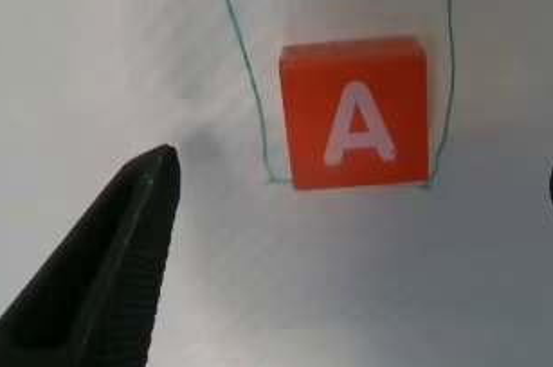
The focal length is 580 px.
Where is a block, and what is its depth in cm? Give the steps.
Location: (355, 78)
Opposite edges: (351, 39), (360, 185)
Span in the image = sqrt((360 - 351)**2 + (185 - 39)**2) = 146 px
Actual span ~ 3.1 cm
Distance = focal length * actual span / span in the image = 580 * 3.1 / 146 = 12.3 cm
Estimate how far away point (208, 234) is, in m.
0.149
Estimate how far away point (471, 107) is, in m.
0.134
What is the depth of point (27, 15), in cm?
12.6
